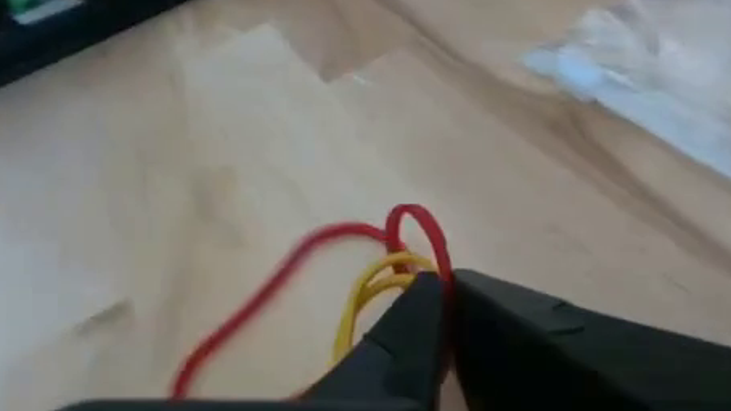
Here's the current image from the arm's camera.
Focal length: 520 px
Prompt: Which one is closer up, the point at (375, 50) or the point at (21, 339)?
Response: The point at (21, 339).

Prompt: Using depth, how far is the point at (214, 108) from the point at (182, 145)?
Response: 2.1 centimetres.

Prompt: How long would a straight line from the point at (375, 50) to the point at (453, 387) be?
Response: 14.8 centimetres.

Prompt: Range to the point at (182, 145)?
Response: 19.6 centimetres.

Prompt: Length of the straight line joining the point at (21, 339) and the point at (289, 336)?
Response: 8.2 centimetres.

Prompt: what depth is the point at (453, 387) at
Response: 9.2 centimetres.

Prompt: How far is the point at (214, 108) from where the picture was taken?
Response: 20.6 centimetres.

